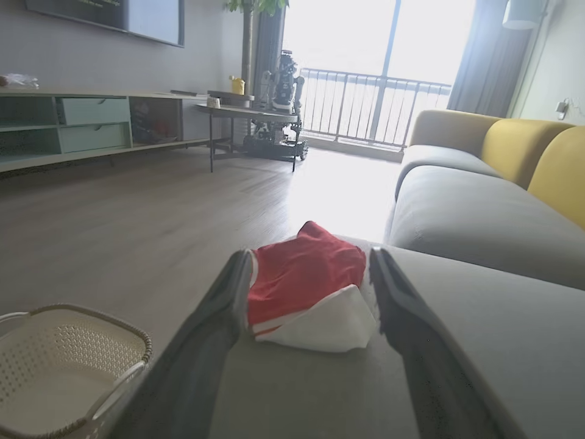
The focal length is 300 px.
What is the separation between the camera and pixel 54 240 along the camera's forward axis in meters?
1.23

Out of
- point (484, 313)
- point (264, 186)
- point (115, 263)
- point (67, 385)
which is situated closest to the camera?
point (484, 313)

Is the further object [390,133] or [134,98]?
[390,133]

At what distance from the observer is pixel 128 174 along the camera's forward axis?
2.14 metres

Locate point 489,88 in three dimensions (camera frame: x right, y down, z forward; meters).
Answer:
(2.193, -1.467, 3.203)

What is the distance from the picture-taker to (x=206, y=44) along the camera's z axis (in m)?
3.11

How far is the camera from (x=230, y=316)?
0.08 meters

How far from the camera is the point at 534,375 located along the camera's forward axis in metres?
0.28

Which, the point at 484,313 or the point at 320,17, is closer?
the point at 484,313

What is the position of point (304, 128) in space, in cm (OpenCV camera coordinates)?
(19.2, -130.8, 436.9)

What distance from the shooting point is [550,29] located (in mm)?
2430

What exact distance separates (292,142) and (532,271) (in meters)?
2.79

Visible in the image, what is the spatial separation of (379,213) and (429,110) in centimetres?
147.3

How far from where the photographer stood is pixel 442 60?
11.368 ft

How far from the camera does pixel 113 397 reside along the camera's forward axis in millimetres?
464

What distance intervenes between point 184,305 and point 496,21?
157.13 inches

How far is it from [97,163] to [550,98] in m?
3.48

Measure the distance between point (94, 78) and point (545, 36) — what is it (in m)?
3.74

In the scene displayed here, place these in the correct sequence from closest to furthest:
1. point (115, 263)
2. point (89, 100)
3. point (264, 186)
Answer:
point (115, 263) → point (89, 100) → point (264, 186)

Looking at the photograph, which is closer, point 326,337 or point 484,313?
point 326,337

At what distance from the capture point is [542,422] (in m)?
0.23

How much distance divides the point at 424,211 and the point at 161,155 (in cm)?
249.8

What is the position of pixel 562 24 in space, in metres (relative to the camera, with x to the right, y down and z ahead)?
(2.149, -1.570, 2.207)
